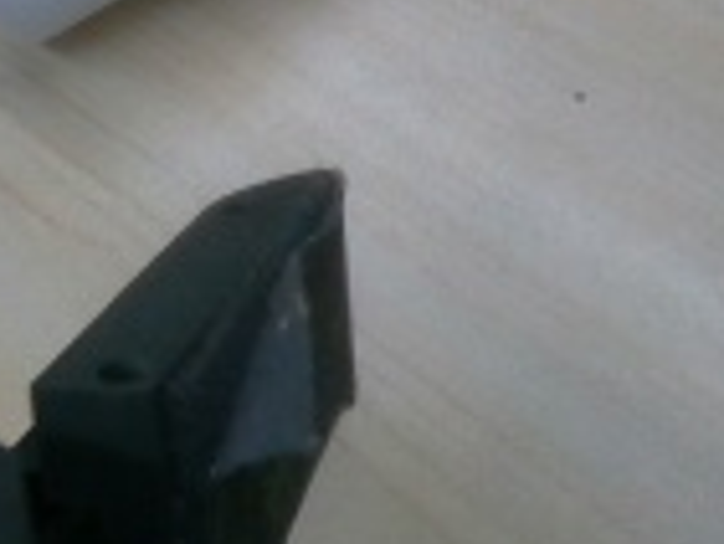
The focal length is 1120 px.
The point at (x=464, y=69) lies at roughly 141mm from the camera.
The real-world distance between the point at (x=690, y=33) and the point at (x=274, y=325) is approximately 79mm.
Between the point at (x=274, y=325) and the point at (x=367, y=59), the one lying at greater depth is the point at (x=367, y=59).
